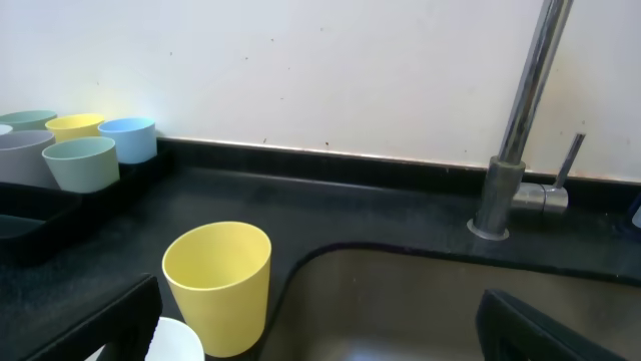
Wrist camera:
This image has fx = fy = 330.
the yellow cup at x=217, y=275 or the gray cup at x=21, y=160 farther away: The gray cup
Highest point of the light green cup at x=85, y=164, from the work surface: 9 centimetres
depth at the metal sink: 37 centimetres
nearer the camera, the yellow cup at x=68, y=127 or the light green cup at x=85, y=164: The light green cup
